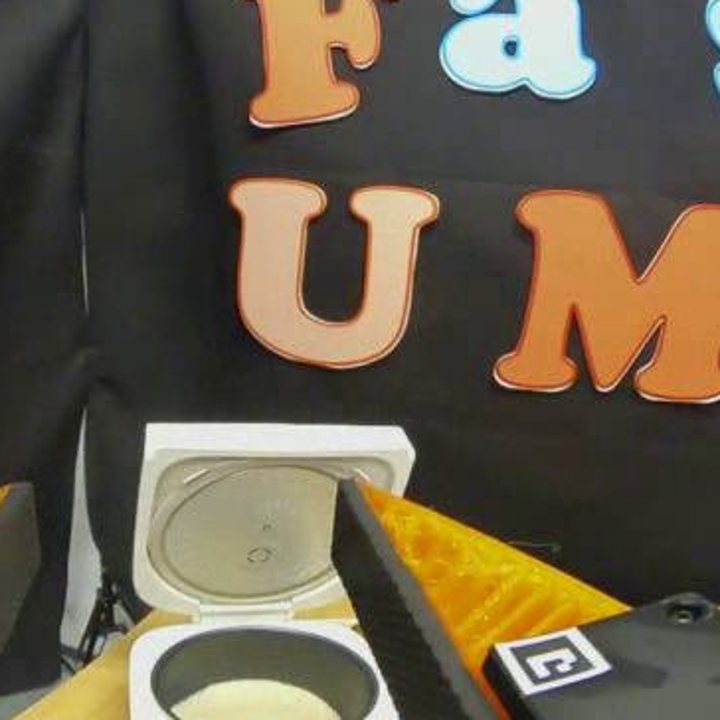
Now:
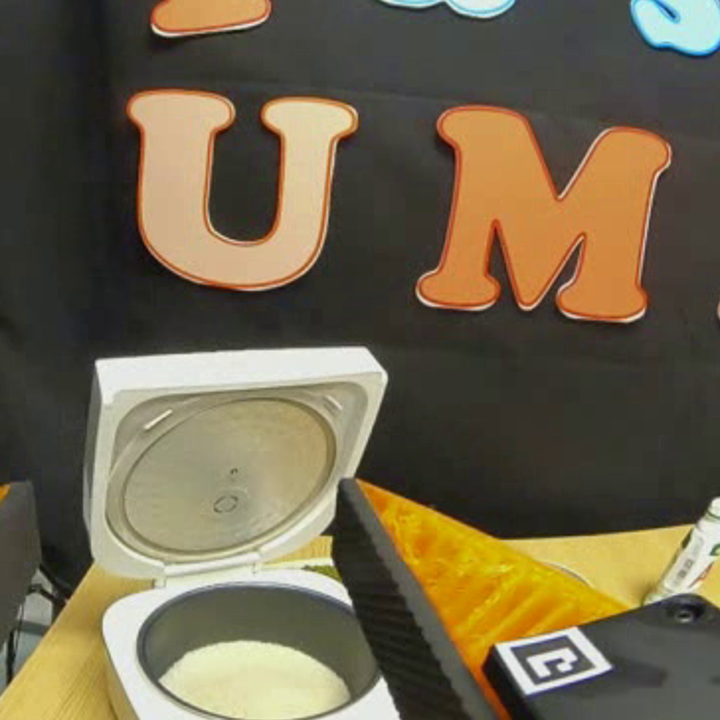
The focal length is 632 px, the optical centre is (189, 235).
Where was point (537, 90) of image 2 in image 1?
[616, 169]
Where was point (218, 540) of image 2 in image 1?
[252, 587]
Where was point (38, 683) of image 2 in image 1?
[66, 704]
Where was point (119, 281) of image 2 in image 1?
[223, 354]
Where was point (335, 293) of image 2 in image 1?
[417, 374]
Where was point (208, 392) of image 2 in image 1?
[243, 456]
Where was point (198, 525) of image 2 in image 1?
[233, 571]
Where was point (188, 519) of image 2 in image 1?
[224, 565]
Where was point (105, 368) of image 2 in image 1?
[154, 430]
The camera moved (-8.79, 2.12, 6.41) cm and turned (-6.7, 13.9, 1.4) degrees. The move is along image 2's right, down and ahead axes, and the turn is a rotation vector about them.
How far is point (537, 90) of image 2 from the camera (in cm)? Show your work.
Same point in image 1: (616, 169)
Lens distortion: too large to triangulate
Depth by eye ≈ 77.9 cm
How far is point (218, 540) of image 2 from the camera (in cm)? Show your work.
Same point in image 1: (252, 587)
Lens distortion: too large to triangulate
Depth by eye ≈ 49.6 cm
